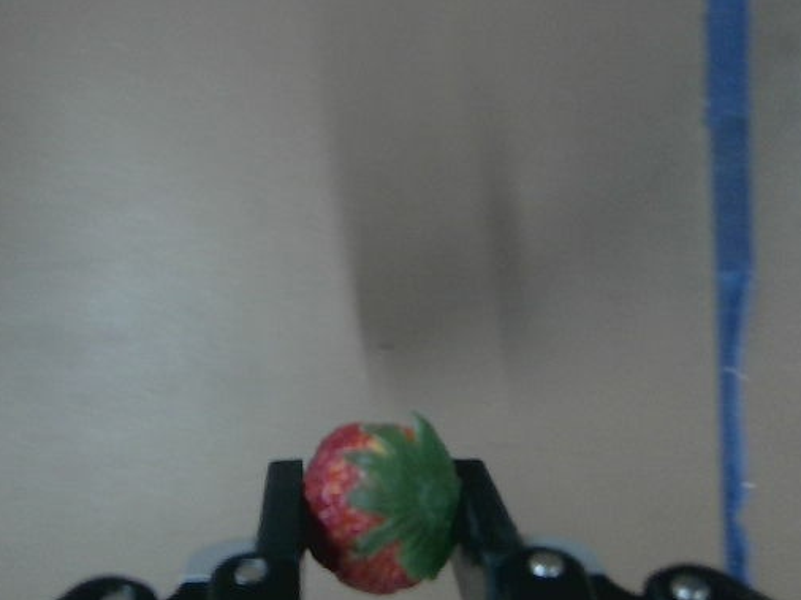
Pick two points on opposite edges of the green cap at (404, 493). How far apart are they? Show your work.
Actual size ~ 2.6 cm
Edges: (402, 428), (407, 572)
Size in the image = sqrt((407 - 402)**2 + (572 - 428)**2) = 144 px
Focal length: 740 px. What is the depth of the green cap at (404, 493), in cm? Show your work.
Distance from the camera = focal length * actual size / size in the image = 740 * 2.6 / 144 = 13.4 cm
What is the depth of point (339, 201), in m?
0.20
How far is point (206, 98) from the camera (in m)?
0.19
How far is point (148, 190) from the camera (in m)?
0.20
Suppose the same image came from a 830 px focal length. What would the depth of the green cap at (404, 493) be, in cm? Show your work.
Distance from the camera = focal length * actual size / size in the image = 830 * 2.6 / 144 = 15.0 cm
